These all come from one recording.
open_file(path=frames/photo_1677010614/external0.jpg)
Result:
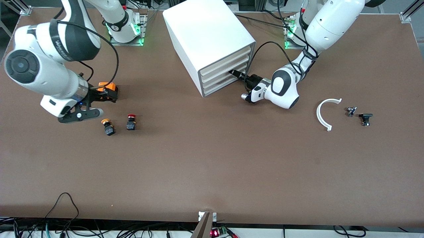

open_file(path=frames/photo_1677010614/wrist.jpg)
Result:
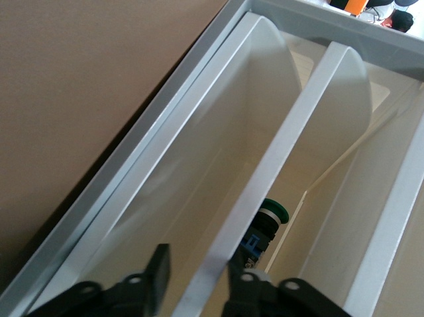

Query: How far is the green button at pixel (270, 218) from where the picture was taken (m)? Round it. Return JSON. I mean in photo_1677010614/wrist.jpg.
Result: {"result_m": 0.26}
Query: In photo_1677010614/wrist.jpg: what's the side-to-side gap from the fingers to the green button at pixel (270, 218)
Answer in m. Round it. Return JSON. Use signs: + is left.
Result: {"left_m": -0.07}
